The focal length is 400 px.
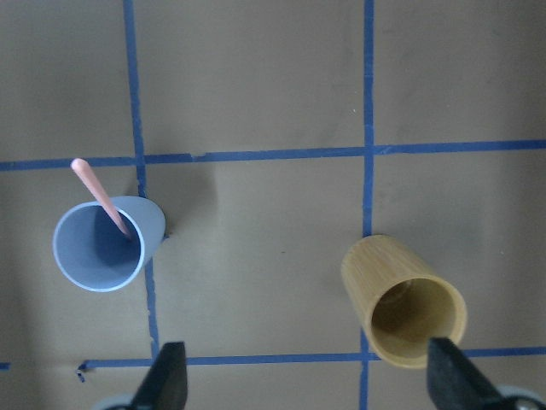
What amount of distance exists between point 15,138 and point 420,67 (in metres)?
0.43

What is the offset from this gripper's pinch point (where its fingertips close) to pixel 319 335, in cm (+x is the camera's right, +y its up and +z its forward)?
(4.0, -9.3, 30.0)

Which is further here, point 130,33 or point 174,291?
point 174,291

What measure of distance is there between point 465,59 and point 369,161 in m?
0.14

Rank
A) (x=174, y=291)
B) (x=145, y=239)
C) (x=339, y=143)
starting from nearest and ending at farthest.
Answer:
1. (x=145, y=239)
2. (x=339, y=143)
3. (x=174, y=291)

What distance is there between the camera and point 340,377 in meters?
0.47

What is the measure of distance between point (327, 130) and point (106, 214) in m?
0.24

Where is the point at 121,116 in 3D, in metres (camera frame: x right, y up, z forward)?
(-0.162, 0.093, 0.419)

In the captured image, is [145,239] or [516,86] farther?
[516,86]

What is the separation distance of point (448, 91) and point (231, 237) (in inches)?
10.84

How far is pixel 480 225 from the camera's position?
435mm

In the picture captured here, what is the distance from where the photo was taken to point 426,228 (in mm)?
436

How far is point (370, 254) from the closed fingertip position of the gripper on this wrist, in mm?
239

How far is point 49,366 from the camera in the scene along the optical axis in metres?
0.47

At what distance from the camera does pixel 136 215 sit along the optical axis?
354 millimetres

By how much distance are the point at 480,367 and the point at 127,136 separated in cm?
48.1

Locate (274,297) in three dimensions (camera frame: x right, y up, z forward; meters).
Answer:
(-0.001, -0.105, 0.452)

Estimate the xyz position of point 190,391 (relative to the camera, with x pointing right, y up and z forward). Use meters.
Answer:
(-0.101, -0.224, 0.476)

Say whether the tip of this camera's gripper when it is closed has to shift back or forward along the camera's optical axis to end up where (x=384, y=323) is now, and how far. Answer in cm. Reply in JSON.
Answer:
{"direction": "forward", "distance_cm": 23.6}

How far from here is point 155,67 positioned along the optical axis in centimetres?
41.0

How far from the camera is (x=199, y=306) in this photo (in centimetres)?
45.6

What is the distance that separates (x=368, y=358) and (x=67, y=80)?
452mm

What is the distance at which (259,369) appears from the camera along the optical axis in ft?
1.54

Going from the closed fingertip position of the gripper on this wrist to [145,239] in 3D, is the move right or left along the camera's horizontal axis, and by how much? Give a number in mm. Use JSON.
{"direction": "left", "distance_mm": 126}

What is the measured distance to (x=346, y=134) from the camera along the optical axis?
1.374 feet

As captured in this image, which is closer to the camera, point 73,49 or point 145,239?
point 145,239

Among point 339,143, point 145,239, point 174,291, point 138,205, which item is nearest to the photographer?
point 145,239
